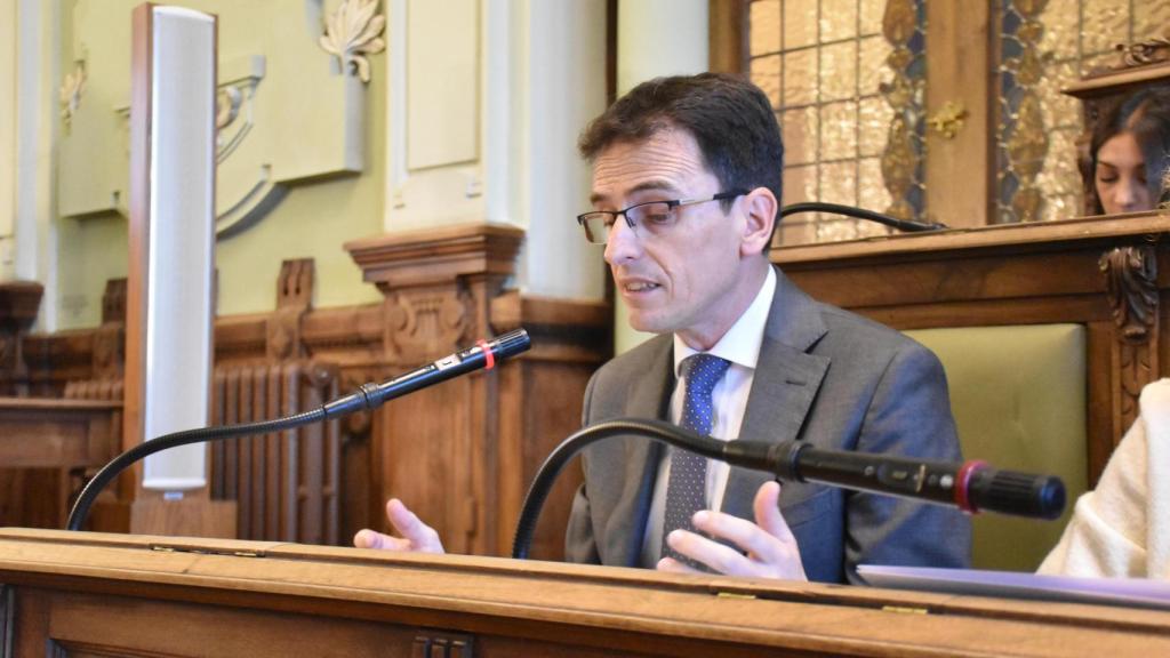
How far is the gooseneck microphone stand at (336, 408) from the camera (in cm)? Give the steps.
Endpoints: (73, 502), (521, 329)
Physical size ≈ 37.5 cm
Size in pixels = sqrt((521 - 73)^2 + (502 - 329)^2) = 480 px
Focal length ≈ 3520 px
Distance from the camera = focal length * physical size / size in pixels = 3520 * 37.5 / 480 = 275.0 cm
